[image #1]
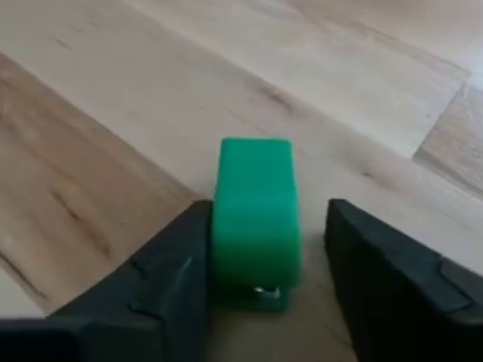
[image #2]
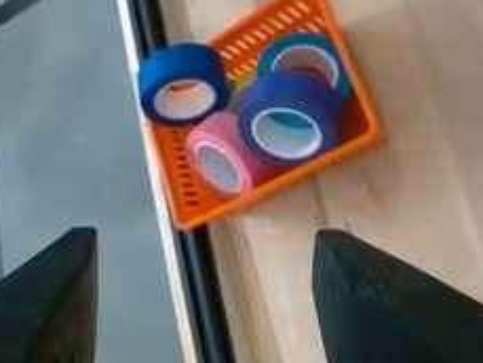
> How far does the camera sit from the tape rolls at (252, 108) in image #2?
Depth: 16.2 in.
